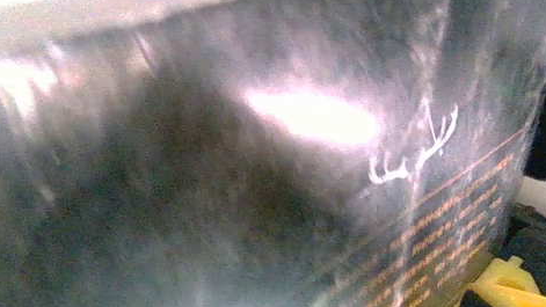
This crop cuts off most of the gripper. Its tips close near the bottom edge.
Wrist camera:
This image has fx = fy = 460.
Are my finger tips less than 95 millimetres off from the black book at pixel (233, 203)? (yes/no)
yes

